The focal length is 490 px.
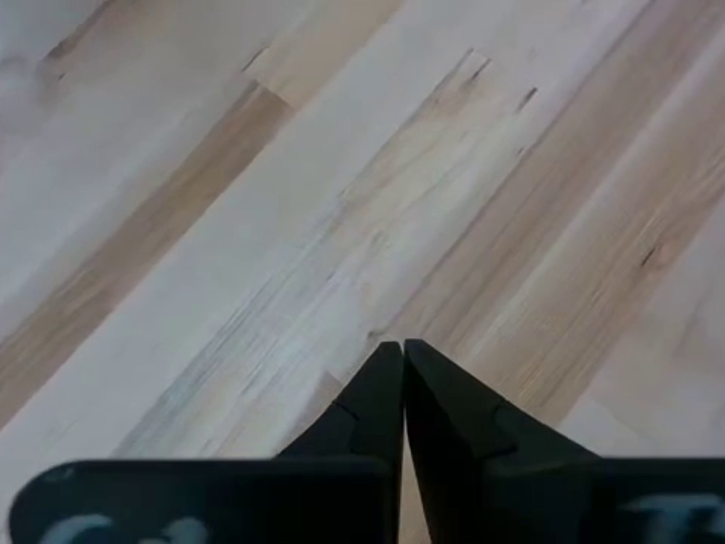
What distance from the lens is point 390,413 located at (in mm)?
70

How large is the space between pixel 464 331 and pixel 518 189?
7.0cm

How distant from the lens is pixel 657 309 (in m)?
0.20

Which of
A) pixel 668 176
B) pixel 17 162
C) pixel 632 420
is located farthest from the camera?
pixel 17 162

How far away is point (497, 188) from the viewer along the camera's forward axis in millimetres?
222

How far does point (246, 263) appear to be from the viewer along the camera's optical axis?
21.9cm

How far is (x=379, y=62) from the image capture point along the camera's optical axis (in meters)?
0.24

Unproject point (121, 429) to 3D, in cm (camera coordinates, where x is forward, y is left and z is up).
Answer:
(20.2, 10.1, -6.6)

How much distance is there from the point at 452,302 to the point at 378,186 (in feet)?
0.21

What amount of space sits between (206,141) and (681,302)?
22.5 centimetres

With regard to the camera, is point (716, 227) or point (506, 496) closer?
point (506, 496)

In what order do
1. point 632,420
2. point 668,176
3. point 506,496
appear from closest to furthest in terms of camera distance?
1. point 506,496
2. point 632,420
3. point 668,176

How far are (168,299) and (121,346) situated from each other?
28mm

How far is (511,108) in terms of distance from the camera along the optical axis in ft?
0.77

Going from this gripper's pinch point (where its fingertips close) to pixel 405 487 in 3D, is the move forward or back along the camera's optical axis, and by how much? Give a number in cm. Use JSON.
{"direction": "forward", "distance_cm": 8.2}

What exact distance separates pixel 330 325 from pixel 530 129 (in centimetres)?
13.0

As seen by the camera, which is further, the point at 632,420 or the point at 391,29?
the point at 391,29

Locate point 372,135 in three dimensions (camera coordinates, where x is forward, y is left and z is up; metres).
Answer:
(0.234, -0.005, 0.065)

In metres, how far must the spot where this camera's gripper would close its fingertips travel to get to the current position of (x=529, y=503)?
0.06

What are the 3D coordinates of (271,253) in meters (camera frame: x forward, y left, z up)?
(0.220, 0.041, 0.008)

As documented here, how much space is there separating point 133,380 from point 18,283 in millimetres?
76

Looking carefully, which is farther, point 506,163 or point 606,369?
point 506,163

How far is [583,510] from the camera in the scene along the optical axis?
38mm

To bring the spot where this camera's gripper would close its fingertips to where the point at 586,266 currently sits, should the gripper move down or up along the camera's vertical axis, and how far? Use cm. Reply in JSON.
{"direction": "up", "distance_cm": 2.3}

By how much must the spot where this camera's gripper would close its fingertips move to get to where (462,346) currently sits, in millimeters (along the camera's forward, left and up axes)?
(94, -33, -11)

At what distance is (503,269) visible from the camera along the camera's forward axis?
212 millimetres

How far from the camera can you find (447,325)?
20.6 cm
